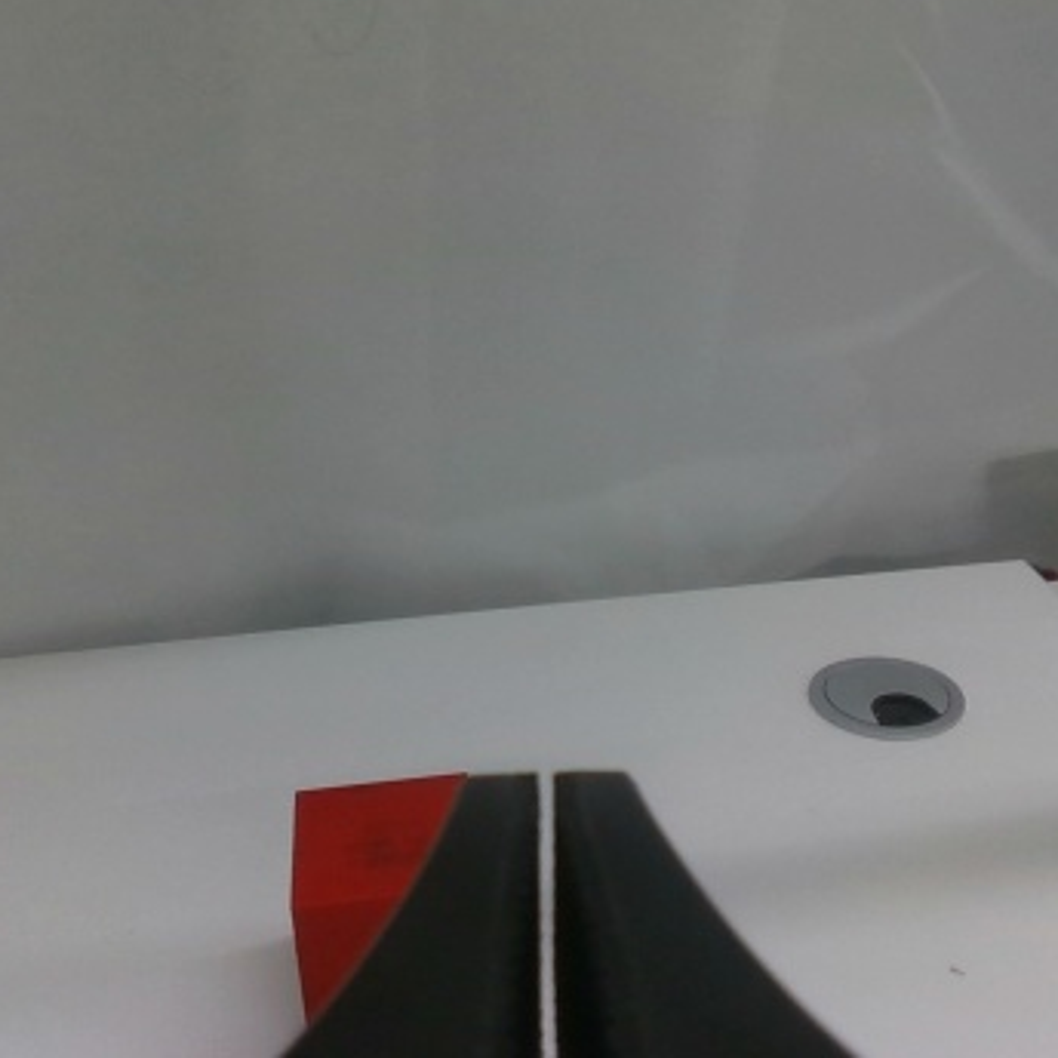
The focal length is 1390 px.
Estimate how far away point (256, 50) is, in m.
0.51
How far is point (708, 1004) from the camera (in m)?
0.08
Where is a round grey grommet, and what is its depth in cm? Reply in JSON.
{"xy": [887, 699], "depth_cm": 52.3}
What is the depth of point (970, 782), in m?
0.47
